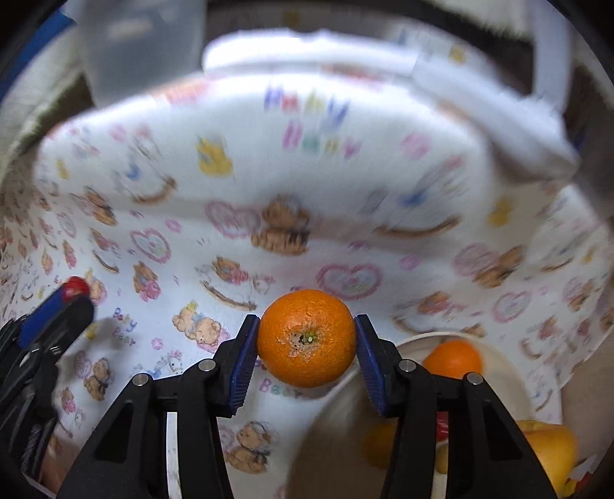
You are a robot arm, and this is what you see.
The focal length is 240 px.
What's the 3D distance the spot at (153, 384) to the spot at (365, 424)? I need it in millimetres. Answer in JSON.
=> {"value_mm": 122}
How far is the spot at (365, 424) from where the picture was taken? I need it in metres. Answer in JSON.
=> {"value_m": 0.118}
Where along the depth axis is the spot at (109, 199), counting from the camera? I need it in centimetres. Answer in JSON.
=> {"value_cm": 10.4}
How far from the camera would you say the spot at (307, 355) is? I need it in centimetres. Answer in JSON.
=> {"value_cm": 9.4}
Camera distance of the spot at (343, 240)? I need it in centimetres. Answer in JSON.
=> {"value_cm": 11.0}
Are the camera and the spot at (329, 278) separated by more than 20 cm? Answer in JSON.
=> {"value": false}
